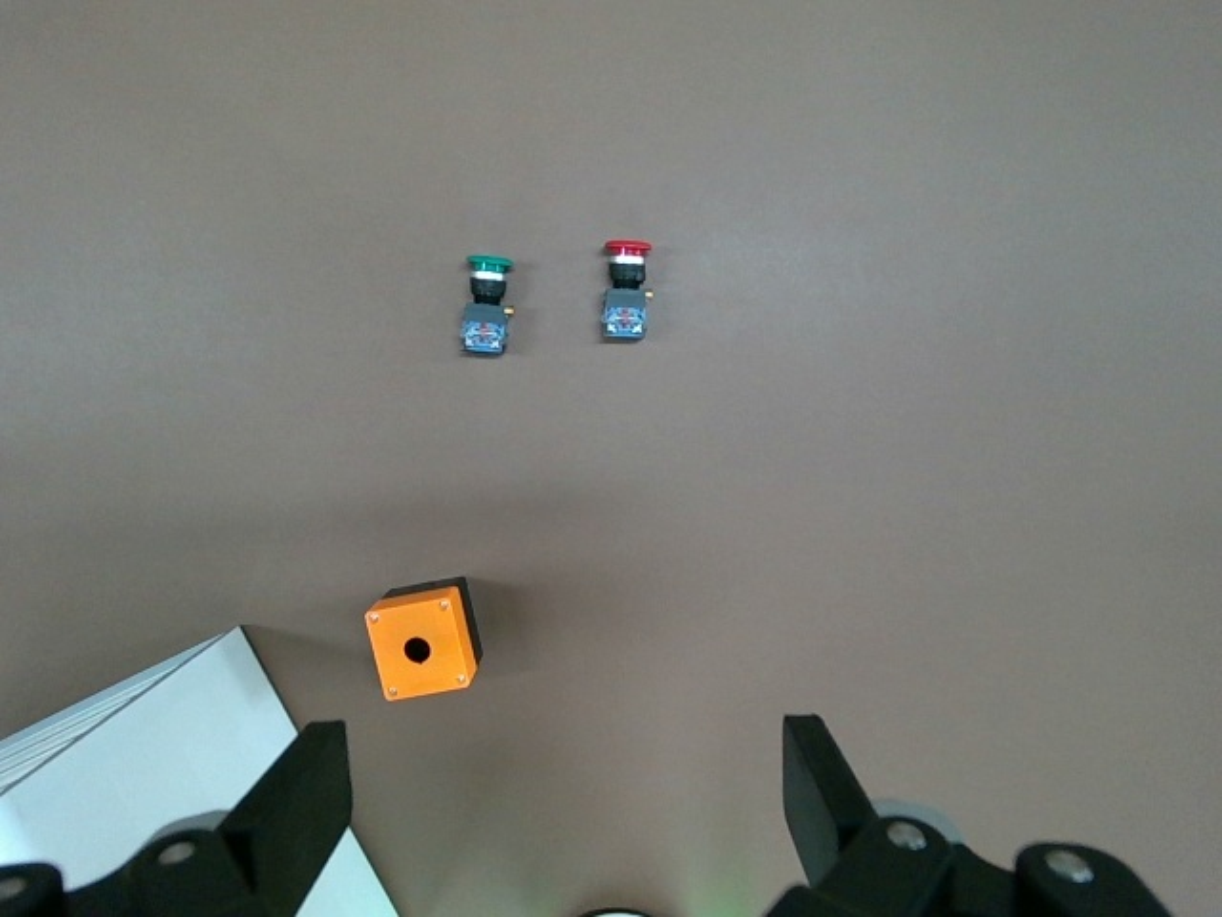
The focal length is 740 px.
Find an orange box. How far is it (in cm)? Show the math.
Position in the image: (422, 625)
Opposite edges: (373, 650), (476, 629)
Apparent span = sqrt((476 - 373)^2 + (650 - 629)^2) = 105 px
True span ≈ 8.5 cm
Distance = focal length * true span / apparent span = 740 * 8.5 / 105 = 59.9 cm
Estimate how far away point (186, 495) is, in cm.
65.3
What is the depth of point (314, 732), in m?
0.143
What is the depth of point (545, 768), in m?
0.686
